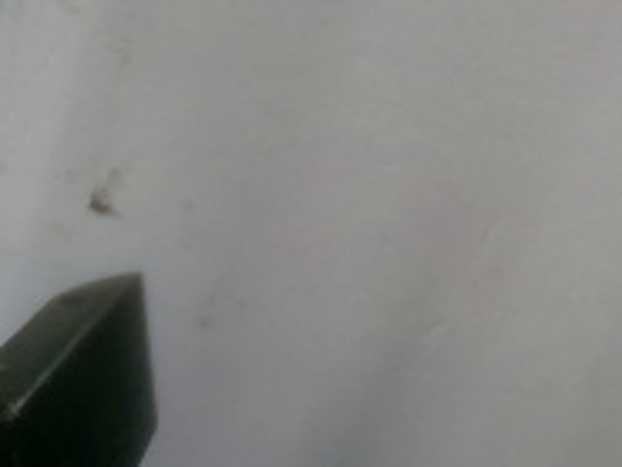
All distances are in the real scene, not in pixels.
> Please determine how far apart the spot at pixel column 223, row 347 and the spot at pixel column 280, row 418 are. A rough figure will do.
1 inch
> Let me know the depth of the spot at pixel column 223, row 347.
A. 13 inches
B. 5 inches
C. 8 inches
C
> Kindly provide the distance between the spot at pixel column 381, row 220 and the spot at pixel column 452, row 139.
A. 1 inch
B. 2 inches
A
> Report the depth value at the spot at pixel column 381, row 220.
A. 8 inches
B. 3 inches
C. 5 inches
A
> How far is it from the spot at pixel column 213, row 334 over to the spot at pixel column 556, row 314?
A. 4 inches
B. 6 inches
A
